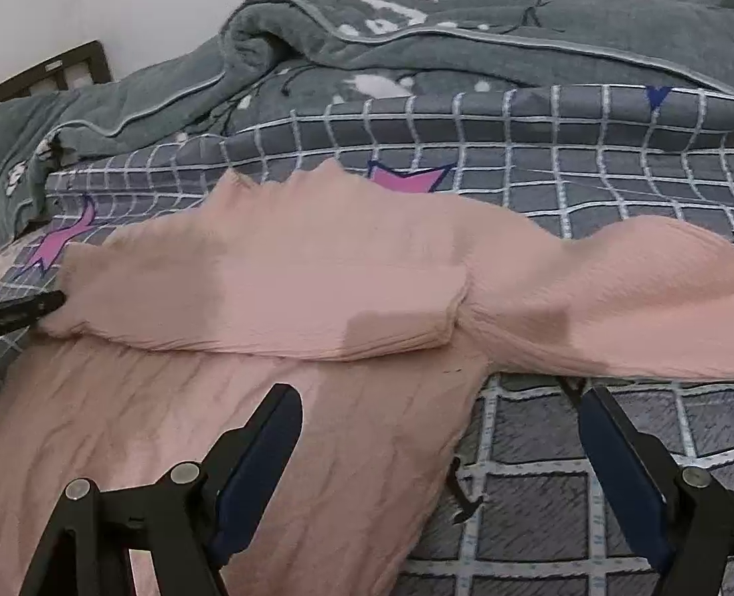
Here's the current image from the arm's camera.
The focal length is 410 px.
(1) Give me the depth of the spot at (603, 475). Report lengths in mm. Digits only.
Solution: 83
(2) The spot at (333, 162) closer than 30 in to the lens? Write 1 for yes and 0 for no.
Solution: 1
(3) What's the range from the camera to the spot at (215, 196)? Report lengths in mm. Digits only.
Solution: 371
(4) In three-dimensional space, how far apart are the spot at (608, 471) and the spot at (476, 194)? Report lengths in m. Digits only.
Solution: 0.261
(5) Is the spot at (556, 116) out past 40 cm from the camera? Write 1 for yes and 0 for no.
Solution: 0
